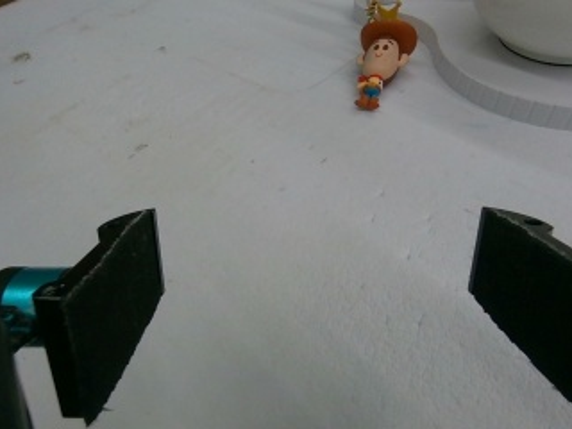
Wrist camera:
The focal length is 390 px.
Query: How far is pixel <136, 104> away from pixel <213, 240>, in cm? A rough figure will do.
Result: approx. 16 cm
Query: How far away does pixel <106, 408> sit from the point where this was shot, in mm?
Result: approx. 154 mm
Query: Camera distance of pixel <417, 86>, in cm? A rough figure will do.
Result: approx. 27 cm
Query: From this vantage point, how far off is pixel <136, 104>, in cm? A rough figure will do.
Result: approx. 30 cm
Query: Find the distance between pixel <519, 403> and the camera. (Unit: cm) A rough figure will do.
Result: approx. 14 cm
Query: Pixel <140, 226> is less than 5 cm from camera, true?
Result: no
